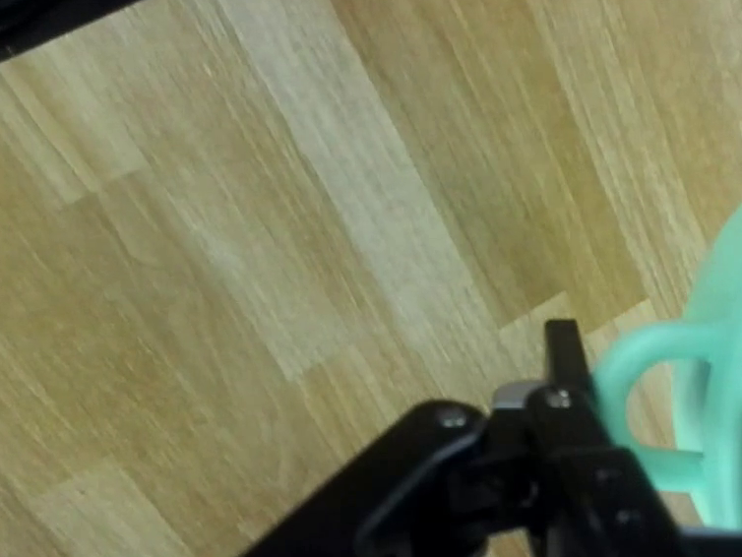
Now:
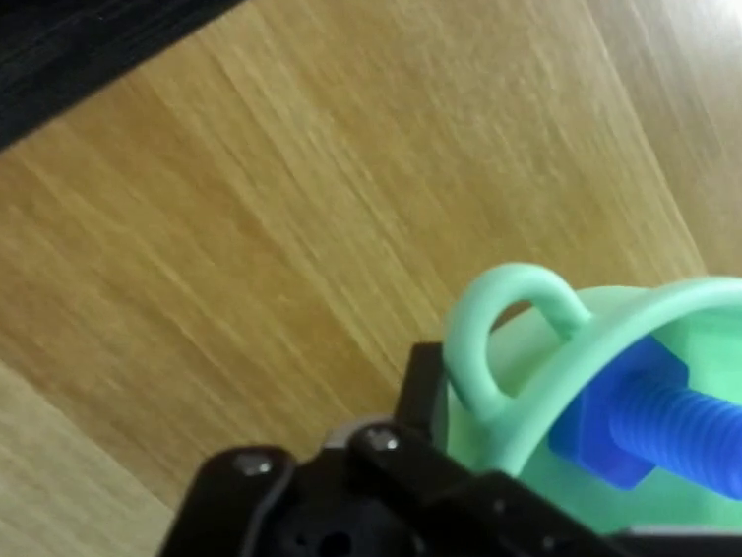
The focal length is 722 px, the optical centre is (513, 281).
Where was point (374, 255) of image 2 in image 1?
[597, 40]
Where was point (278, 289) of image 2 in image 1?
[523, 46]
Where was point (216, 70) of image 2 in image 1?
out of view
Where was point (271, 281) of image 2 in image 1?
[519, 38]
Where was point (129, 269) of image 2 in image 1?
[431, 0]
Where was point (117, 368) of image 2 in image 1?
[408, 70]
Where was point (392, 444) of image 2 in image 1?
on the gripper
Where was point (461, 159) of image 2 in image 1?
out of view
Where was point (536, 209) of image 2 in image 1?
[734, 39]
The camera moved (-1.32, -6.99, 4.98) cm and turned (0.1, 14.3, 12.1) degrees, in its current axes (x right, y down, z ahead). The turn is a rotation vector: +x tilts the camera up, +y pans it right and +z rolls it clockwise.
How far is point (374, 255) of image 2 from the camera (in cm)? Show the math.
Match in image 1: (597, 40)
Lens distortion: small
Without the rotation = (597, 40) rotated by (-0.1, -14.3, -12.1) degrees = (364, 46)
Disparity in y = 46 - 255 = -209 px
Pixels from centre = 46 - 281 = -235 px
Depth = (focal length × move down - pixels from centre × move ahead) / disparity = (722 × (-6.99) - (-235) × 4.98) / (-209) = (-5046.78 - (-1170.3)) / (-209) = -3876.48 / (-209) = 18.5 cm
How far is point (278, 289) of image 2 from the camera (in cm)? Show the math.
Match in image 1: (523, 46)
Lens distortion: small
Without the rotation = (523, 46) rotated by (-0.1, -14.3, -12.1) degrees = (289, 61)
Disparity in y = 61 - 289 = -228 px
Pixels from centre = 61 - 281 = -220 px
Depth = (focal length × move down - pixels from centre × move ahead) / disparity = (722 × (-6.99) - (-220) × 4.98) / (-228) = (-5046.78 - (-1095.6)) / (-228) = -3951.18 / (-228) = 17.3 cm
